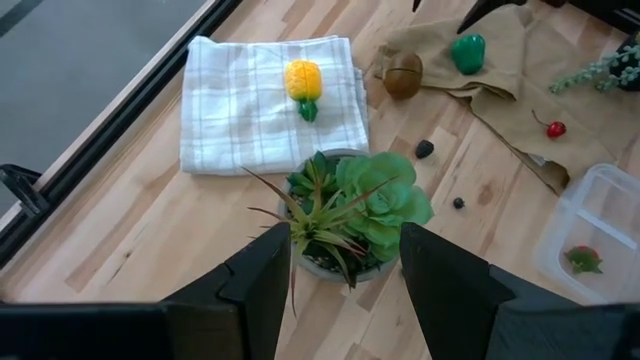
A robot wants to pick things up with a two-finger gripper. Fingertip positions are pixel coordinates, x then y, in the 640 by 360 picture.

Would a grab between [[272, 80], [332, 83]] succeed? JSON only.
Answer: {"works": true}

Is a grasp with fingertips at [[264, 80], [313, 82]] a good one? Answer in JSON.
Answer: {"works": false, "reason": "finger_hits_object"}

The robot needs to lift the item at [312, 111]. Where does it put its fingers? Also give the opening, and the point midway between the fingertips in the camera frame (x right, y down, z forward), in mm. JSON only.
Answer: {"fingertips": [[277, 95], [327, 95]], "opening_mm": 67, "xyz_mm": [-26, -118, 437]}

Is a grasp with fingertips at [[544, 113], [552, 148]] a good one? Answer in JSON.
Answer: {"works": false, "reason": "blocked"}

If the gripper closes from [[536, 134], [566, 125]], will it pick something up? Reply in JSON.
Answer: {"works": true}

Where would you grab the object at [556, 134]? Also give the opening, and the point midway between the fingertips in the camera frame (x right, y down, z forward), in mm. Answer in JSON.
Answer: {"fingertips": [[532, 130], [570, 128]], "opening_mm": 64, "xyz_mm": [351, -81, 490]}

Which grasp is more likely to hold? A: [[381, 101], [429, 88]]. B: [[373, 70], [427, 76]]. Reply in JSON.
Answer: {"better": "B", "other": "slips"}

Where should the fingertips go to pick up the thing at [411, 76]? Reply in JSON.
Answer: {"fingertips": [[379, 68], [425, 92]]}

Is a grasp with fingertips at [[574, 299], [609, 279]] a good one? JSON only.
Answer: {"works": false, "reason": "misses"}

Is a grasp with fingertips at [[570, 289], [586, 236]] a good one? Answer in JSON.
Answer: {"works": true}

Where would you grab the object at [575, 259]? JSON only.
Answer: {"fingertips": [[572, 242], [581, 278]]}

